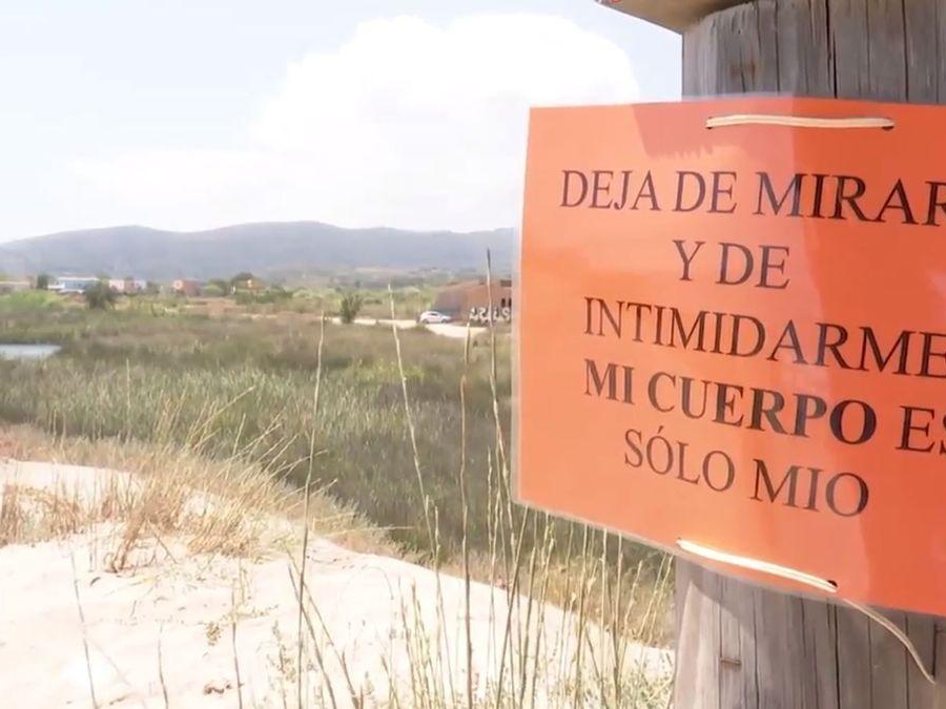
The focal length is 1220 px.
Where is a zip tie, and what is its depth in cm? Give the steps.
Position in the image: (813, 584)
Edge pixels: (679, 539), (931, 672)
Size in pixels = √((931 - 679)² + (672 - 539)²) = 285 px
Physical size ≈ 13.0 cm
Depth = focal length · physical size / size in pixels = 1220 · 13.0 / 285 = 55.6 cm
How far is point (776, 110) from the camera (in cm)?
54.2
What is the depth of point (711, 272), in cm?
55.4
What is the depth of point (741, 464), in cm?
55.6
